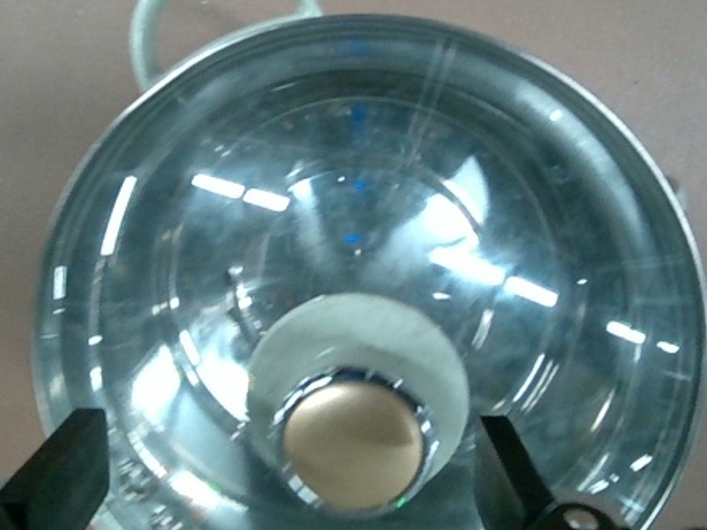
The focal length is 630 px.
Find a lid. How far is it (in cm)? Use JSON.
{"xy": [361, 236], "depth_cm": 31.7}
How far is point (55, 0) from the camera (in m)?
0.34
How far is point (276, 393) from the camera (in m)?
0.18
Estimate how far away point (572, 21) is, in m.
0.33
